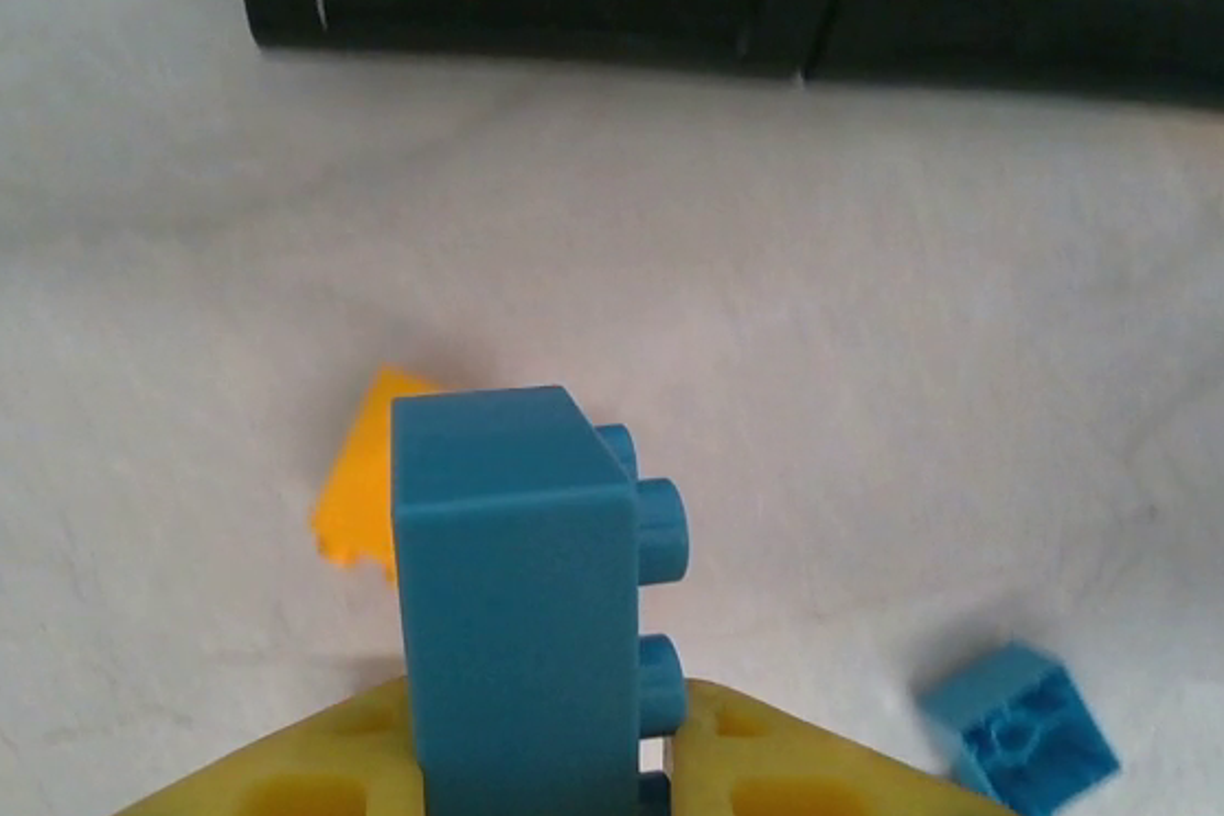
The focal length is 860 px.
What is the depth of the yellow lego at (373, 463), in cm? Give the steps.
Real size ~ 4.2 cm
Endpoints: (349, 565), (396, 370)
Size in the image = sqrt((396 - 349)**2 + (565 - 370)**2) = 201 px
Distance = focal length * real size / size in the image = 860 * 4.2 / 201 = 18.0 cm
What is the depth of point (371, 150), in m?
0.211
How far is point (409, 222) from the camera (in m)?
0.212
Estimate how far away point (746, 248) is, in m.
0.220
